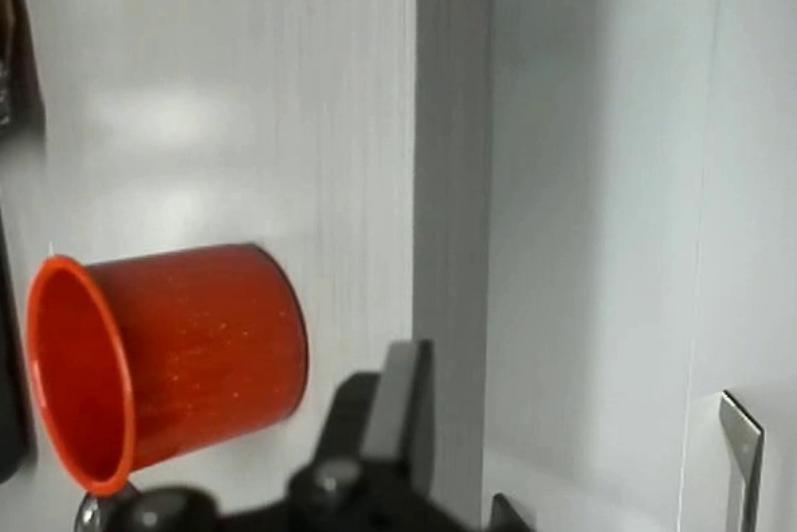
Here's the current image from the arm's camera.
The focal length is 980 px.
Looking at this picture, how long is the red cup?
4.4in or so.

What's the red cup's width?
3.0in, roughly.

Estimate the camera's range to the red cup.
That's 14.4in.

